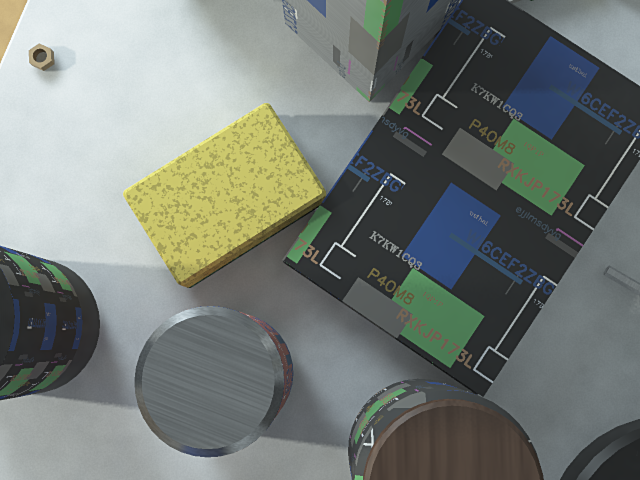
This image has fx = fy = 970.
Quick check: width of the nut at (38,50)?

1.4 centimeters

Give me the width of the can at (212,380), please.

6.6 centimeters

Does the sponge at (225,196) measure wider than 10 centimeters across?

no

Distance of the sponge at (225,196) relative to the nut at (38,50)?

14.5 centimeters

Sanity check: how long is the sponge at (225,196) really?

9.3 centimeters

